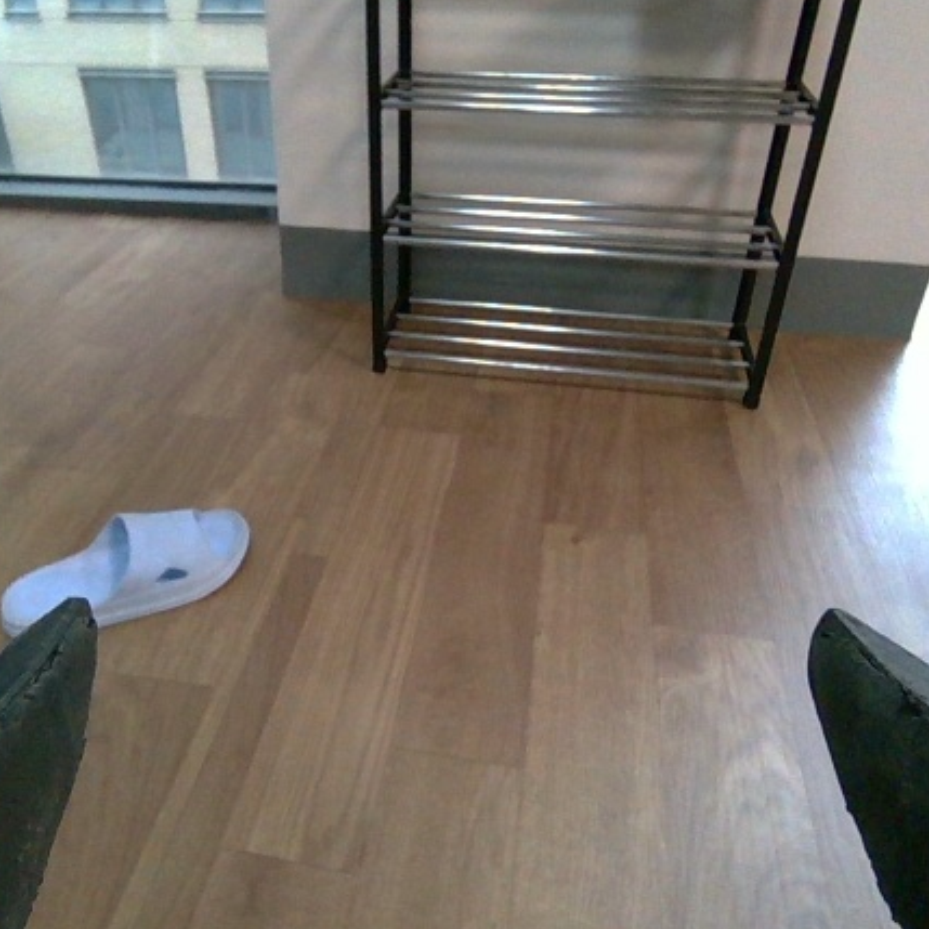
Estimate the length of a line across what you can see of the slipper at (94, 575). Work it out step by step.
True span ~ 23.8 cm
Edge pixels: (3, 600), (247, 534)
Span in pixels = sqrt((247 - 3)**2 + (600 - 534)**2) = 253 px
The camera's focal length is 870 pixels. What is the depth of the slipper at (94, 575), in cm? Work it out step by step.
Distance from the camera = focal length * true span / span in pixels = 870 * 23.8 / 253 = 81.8 cm
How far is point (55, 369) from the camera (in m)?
1.22
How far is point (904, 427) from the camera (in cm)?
106.5
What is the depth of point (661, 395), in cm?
114.4
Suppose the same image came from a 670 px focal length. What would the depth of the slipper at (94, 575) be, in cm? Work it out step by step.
Distance from the camera = focal length * true span / span in pixels = 670 * 23.8 / 253 = 63.0 cm
